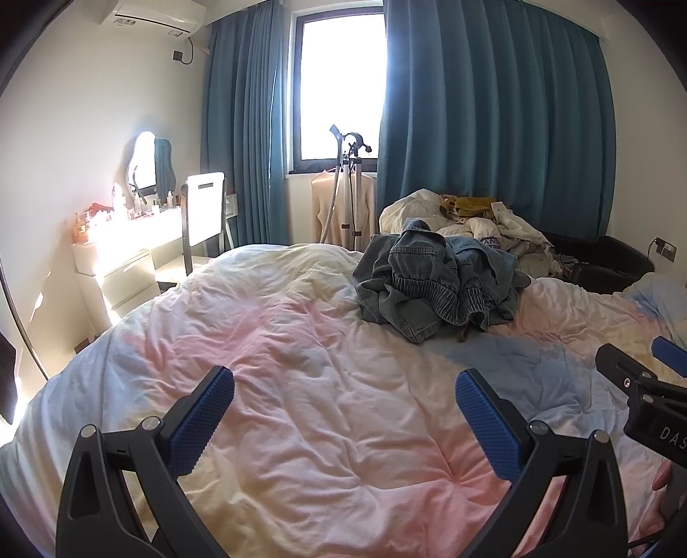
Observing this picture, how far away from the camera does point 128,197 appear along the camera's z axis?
3.590ft

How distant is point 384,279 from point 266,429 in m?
0.34

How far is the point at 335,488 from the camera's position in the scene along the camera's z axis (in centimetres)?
19.4

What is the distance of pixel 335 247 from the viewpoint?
2.368 ft

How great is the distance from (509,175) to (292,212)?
147.7 centimetres

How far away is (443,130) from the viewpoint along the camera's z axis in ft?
4.29

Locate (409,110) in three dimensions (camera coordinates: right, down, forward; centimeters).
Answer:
(38.7, -100.3, 129.5)

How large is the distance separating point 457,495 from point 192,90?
7.884 feet

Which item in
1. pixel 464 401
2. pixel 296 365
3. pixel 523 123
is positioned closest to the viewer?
pixel 464 401

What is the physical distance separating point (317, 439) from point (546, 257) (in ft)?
4.29

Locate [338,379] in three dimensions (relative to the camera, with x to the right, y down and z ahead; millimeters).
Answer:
(-7, 138, 347)

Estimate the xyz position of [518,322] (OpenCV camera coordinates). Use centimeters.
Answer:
(37.1, 8.8, 46.4)

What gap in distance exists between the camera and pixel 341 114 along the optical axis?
1.59 meters

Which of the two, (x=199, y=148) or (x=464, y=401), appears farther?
(x=199, y=148)

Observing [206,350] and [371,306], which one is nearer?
[206,350]

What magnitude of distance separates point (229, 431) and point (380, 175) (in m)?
1.52

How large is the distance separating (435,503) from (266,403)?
224 mm

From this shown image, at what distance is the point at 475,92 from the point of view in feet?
3.77

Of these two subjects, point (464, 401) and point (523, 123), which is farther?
point (523, 123)

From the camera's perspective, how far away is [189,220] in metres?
1.06

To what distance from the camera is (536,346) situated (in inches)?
15.51

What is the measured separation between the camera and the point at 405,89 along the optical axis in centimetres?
126.6

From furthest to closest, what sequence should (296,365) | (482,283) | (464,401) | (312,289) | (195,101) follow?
(195,101), (312,289), (482,283), (296,365), (464,401)
